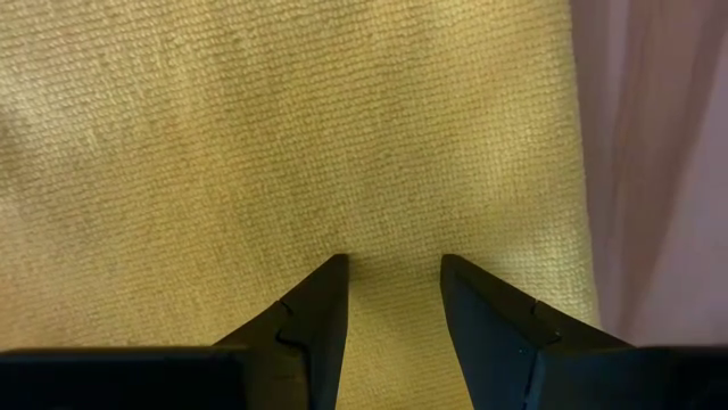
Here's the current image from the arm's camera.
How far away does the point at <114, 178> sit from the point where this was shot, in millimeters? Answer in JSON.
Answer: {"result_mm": 103}
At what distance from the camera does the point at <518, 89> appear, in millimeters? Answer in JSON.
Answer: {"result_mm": 100}
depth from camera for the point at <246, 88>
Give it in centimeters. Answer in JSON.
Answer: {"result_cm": 9.9}
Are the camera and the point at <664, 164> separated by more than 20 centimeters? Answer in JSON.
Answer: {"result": false}
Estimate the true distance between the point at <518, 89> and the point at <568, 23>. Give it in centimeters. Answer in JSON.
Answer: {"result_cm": 2.2}
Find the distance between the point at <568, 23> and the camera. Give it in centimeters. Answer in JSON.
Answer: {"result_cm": 9.8}
